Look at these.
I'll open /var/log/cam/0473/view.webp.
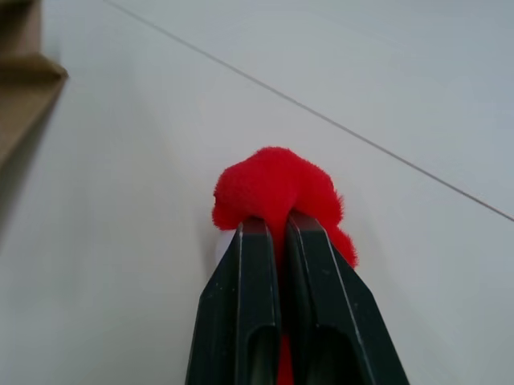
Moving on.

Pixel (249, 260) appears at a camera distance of 66 mm.
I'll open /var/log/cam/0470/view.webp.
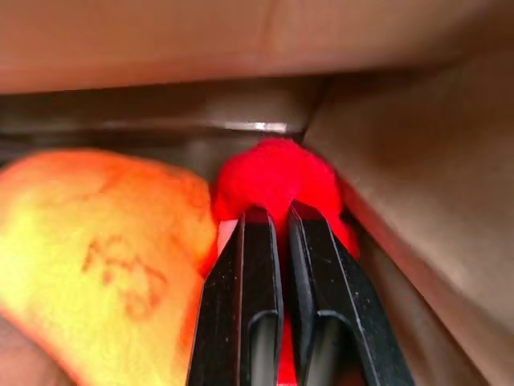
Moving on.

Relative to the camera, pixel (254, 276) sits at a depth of 66 mm.
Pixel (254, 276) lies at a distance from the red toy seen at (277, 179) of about 39 mm.
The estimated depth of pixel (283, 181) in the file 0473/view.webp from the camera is 92 mm.
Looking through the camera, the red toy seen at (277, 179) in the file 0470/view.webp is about 97 mm away.
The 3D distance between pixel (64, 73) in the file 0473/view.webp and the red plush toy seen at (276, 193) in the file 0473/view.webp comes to 209 mm.
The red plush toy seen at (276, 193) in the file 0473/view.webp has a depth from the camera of 88 mm.
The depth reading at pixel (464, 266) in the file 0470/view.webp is 70 mm.
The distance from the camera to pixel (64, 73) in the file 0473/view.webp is 220 mm.
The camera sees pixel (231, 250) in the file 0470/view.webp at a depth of 73 mm.
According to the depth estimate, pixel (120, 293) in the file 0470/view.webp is 85 mm from the camera.
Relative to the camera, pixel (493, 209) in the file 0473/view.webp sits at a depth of 167 mm.
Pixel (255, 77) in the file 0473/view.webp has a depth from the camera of 239 mm.
